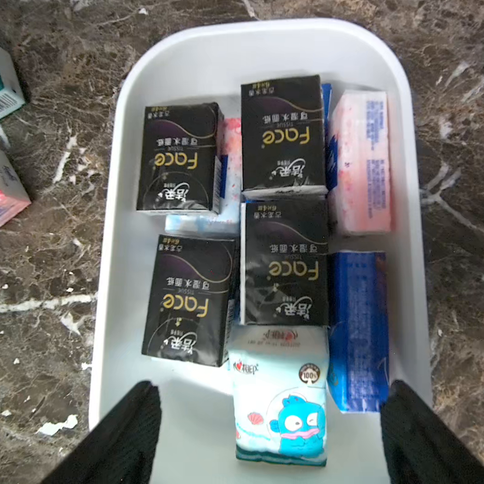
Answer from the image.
[INFO] the white storage box at (x=258, y=36) above/below tool axis (wrist cam): 9.5 cm up
[INFO] the teal cartoon-fish pack at (x=280, y=400) offset left or right: 0.7 cm right
[INFO] gripper-frame up/down to the teal cartoon-fish pack at (x=280, y=400): 6.3 cm down
